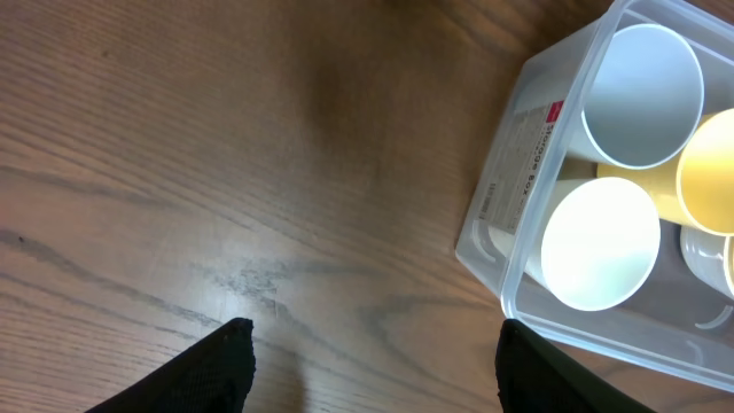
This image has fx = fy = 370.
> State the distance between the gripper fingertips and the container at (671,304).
Around 36.6 centimeters, I'd say.
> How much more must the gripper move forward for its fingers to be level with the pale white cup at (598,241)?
Around 11.3 centimeters forward.
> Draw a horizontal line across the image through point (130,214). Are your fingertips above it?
No.
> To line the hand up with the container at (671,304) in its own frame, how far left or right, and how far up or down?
Move the gripper 27.3 centimeters right and 15.2 centimeters down.
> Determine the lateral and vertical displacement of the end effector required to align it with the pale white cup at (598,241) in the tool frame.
Go 13.2 centimeters right and 3.9 centimeters down.
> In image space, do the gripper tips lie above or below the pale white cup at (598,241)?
The gripper tips appear below the pale white cup at (598,241) in the photo.
